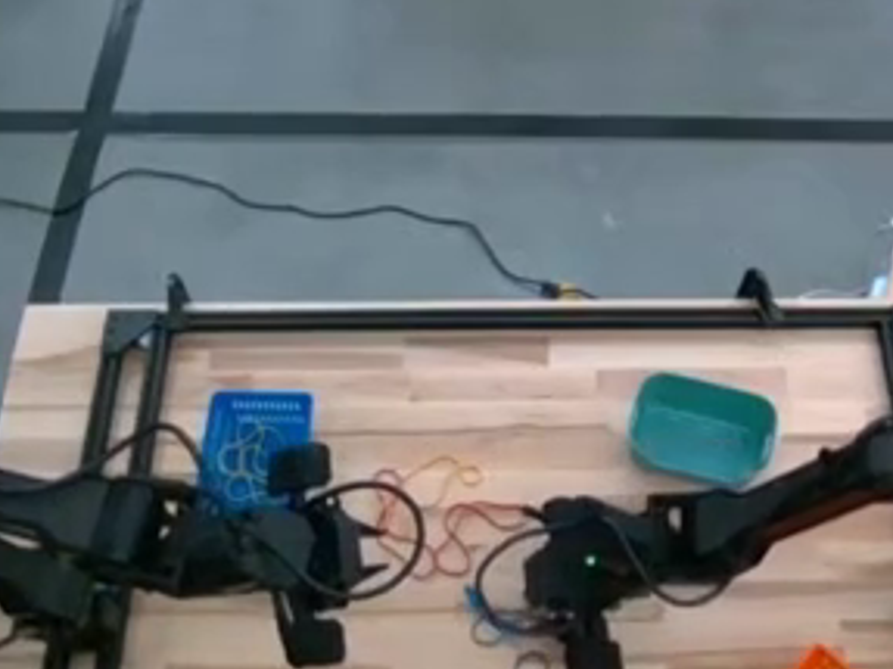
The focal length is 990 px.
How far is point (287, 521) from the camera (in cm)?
72.6
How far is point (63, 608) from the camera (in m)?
0.90
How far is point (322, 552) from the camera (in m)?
0.78
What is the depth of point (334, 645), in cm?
82.3
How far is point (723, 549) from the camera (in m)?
0.84
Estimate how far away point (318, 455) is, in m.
0.84
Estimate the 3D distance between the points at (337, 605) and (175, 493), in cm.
17.6
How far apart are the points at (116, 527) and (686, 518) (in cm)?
47.2
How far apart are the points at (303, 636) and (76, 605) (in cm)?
24.2
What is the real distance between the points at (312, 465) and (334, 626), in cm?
13.6
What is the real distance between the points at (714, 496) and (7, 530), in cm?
56.1
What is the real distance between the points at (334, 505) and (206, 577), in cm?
11.6
